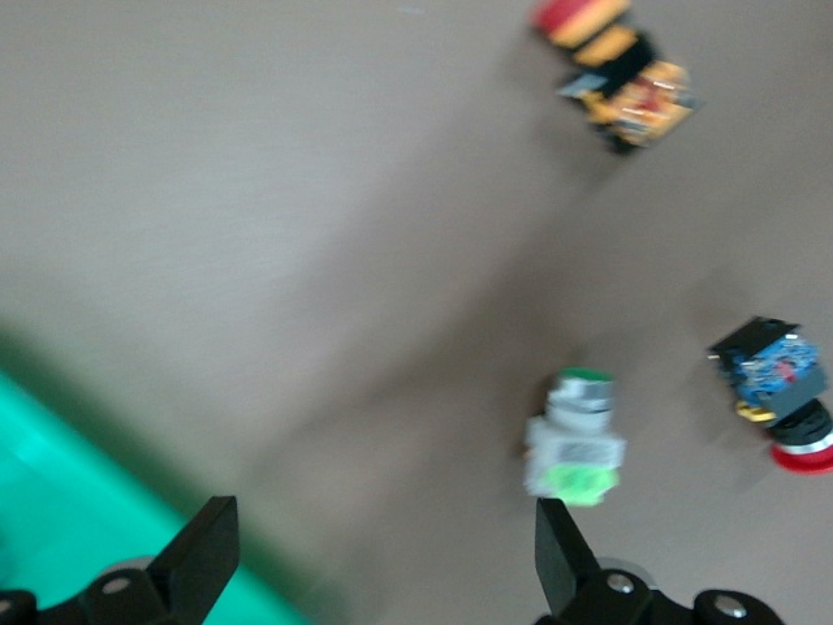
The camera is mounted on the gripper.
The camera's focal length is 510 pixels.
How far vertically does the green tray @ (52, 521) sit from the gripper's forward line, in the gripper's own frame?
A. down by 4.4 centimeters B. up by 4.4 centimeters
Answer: A
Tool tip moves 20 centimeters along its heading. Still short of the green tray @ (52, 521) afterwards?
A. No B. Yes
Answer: A
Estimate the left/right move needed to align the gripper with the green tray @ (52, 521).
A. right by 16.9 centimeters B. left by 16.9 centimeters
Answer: B
